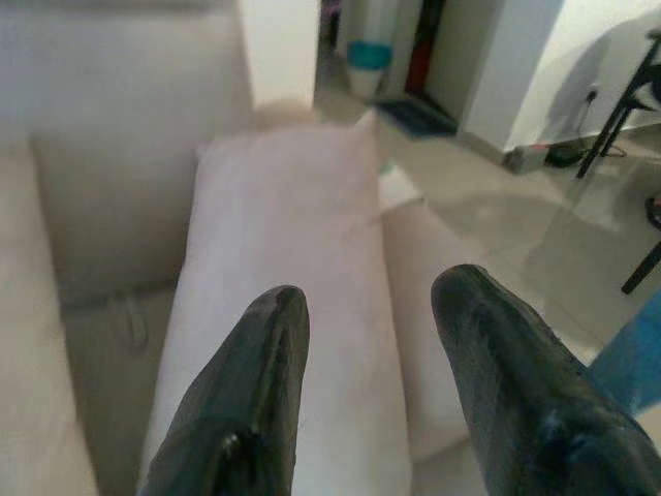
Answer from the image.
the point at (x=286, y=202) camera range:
21.2 in
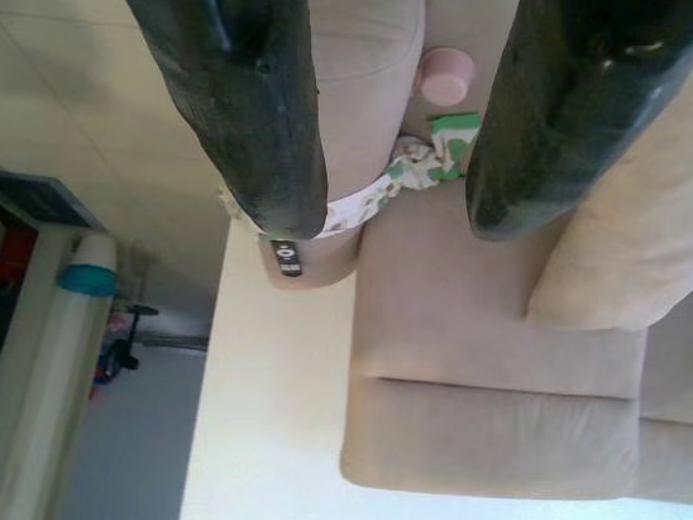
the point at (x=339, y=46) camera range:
21.5 in
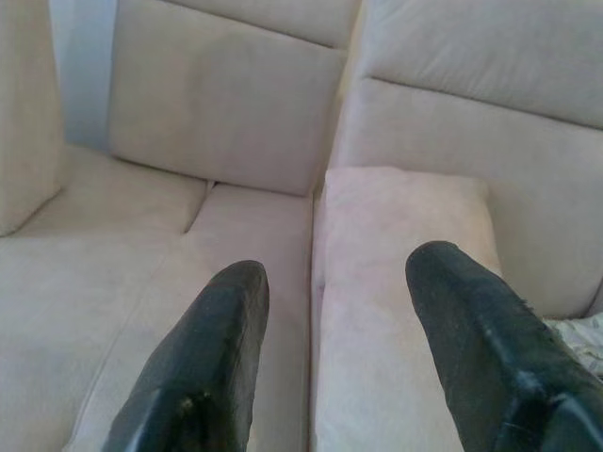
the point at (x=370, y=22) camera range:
25.8 in
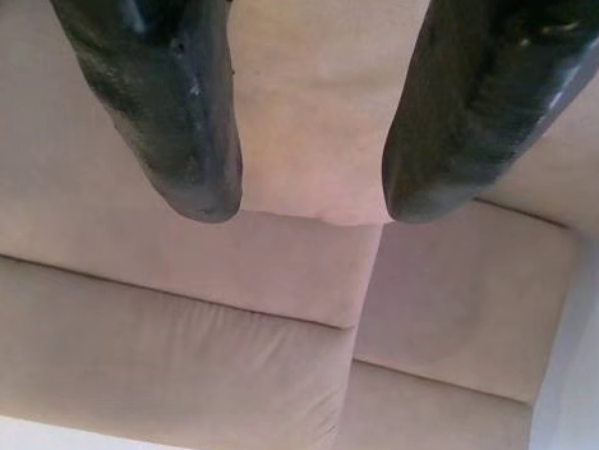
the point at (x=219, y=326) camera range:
27.4 in
